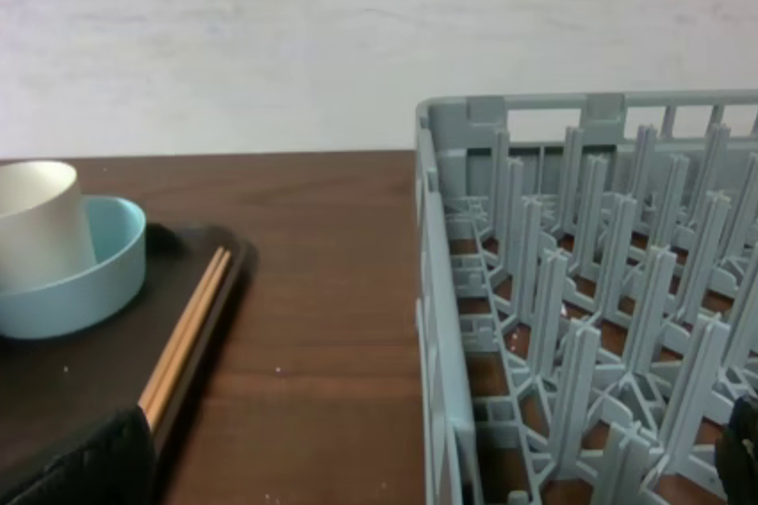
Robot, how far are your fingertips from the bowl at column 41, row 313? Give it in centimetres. Estimated at 33.8cm.
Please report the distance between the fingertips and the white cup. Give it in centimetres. 33.0cm away.
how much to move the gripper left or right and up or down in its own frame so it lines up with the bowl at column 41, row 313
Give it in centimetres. Shift 23.1cm to the left and 11.0cm down.
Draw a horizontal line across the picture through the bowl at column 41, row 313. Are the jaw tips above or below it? The jaw tips appear below the bowl at column 41, row 313 in the picture.
